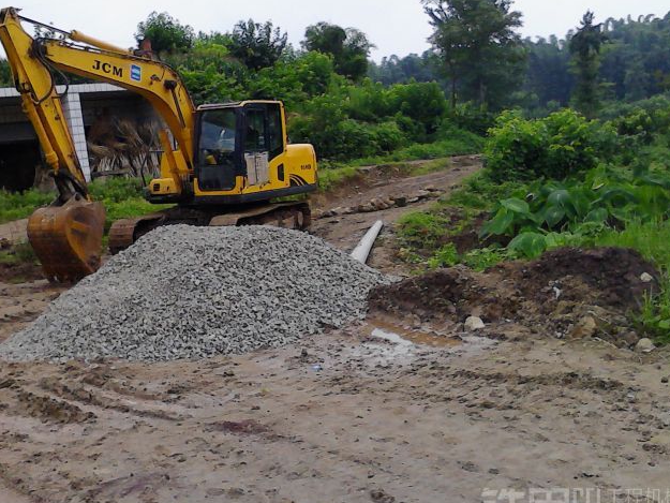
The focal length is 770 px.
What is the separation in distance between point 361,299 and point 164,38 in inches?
946

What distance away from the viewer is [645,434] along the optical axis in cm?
450

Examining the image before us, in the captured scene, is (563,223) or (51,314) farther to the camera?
(563,223)

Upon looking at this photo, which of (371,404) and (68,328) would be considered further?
(68,328)

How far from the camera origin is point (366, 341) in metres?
6.97

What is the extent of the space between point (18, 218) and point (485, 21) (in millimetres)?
24683

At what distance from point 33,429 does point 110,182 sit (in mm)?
13472

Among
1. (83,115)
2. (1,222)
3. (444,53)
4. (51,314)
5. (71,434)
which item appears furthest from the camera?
(444,53)

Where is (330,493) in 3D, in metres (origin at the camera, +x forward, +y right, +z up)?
(3.97, -0.02, -1.24)

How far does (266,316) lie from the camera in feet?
24.1

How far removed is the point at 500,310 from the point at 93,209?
5.54 meters

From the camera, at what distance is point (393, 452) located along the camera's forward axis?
4.45 metres

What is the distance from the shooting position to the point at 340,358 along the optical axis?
21.4 ft

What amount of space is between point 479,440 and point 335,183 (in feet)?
52.3

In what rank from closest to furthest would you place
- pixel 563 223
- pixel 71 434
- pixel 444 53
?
1. pixel 71 434
2. pixel 563 223
3. pixel 444 53

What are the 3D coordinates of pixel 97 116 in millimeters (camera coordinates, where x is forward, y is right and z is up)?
(19940, -6224, 3532)

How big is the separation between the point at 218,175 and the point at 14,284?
3.26 metres

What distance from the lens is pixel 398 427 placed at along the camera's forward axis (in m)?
4.84

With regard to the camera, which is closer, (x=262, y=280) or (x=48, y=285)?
(x=262, y=280)

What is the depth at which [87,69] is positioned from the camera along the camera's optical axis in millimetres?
10092

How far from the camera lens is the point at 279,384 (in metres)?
5.91

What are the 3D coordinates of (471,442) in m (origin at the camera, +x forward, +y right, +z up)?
(4.53, 0.79, -1.11)

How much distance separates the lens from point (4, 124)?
19.0 m
